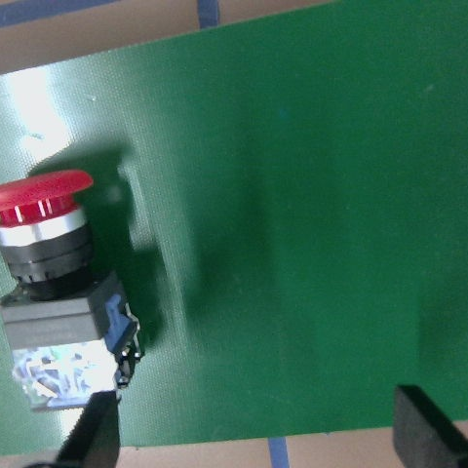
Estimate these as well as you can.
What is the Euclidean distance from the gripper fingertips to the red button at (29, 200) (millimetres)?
100
